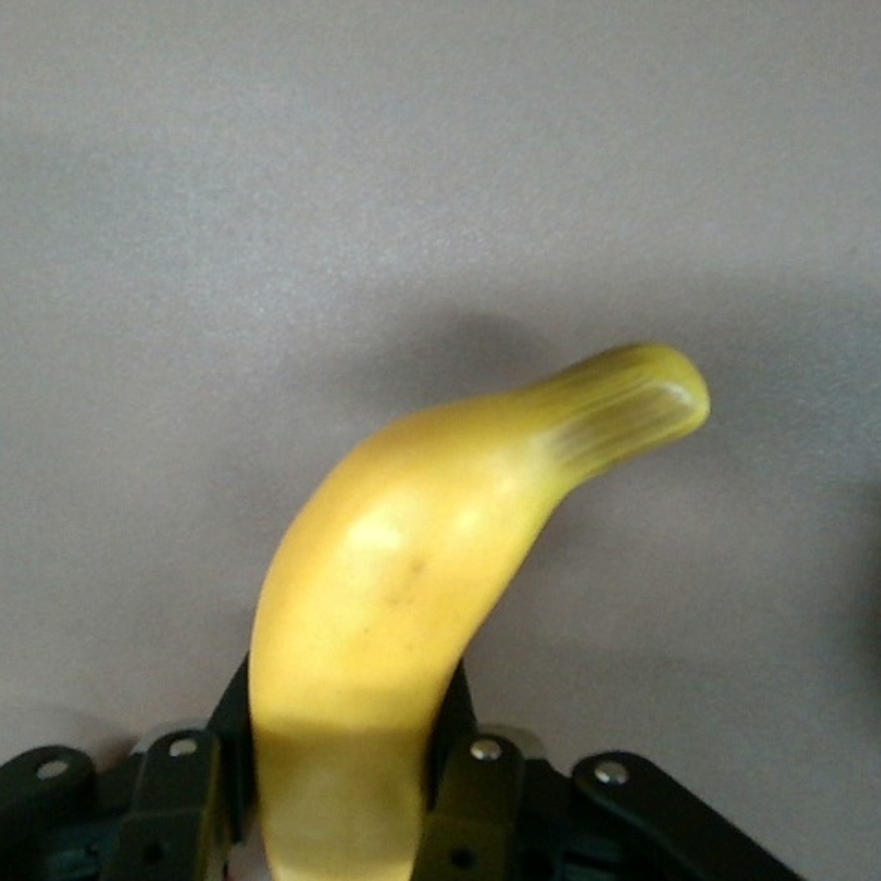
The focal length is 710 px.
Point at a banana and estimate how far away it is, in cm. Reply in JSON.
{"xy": [397, 558], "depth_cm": 11.1}
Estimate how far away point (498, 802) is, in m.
0.099
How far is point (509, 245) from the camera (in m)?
0.151
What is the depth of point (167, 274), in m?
0.166
